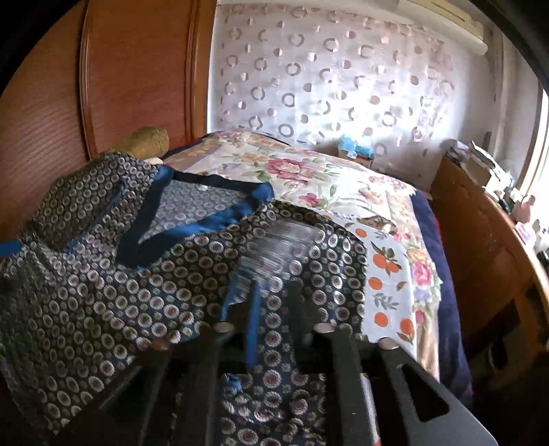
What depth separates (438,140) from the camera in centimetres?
141.9

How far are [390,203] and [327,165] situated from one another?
43.5cm

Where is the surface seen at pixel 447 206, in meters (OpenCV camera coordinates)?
(1.508, -0.264, 1.365)

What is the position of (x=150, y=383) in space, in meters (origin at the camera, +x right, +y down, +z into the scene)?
(-0.038, 0.045, 0.047)

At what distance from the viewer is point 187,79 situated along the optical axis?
92.4 centimetres

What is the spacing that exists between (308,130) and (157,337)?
204.3 cm

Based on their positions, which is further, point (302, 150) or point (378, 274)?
point (302, 150)

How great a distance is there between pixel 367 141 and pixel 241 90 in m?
1.320

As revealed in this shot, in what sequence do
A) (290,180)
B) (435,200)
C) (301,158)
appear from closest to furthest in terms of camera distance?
1. (290,180)
2. (301,158)
3. (435,200)

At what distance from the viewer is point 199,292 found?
210 mm

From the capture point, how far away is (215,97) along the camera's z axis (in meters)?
1.841

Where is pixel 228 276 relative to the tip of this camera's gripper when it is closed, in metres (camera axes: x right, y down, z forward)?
(-0.047, 0.005, 0.094)

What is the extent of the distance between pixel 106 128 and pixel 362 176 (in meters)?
1.333

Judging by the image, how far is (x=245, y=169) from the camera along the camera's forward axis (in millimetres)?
943

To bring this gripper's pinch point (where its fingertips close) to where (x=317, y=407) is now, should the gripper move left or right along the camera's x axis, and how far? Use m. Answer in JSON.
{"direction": "right", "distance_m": 0.038}

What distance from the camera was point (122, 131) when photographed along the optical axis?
0.714m

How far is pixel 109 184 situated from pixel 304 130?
189.5 cm

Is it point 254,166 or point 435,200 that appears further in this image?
point 435,200

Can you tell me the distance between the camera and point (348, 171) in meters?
1.147

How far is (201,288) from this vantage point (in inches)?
8.39

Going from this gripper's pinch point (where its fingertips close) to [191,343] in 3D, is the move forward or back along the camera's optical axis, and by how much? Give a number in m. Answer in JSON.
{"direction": "back", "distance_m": 0.058}

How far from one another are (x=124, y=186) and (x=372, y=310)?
16.88 inches

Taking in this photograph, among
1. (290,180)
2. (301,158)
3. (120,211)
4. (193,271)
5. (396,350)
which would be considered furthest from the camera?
(301,158)

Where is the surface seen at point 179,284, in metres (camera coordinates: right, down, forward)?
(-0.100, 0.052, 0.215)

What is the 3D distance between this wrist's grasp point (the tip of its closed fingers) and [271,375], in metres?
0.086

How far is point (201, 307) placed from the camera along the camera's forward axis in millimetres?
199

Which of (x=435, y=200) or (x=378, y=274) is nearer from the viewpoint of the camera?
(x=378, y=274)
